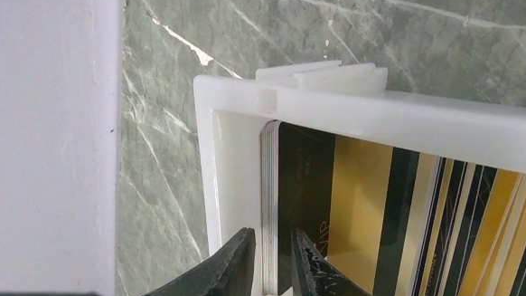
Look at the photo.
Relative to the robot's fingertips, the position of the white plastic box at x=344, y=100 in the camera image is higher.
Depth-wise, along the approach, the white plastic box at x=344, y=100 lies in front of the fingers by 1.0 cm.
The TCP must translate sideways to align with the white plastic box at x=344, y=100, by 1.6 cm to the right.
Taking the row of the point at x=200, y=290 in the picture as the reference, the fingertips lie above it.
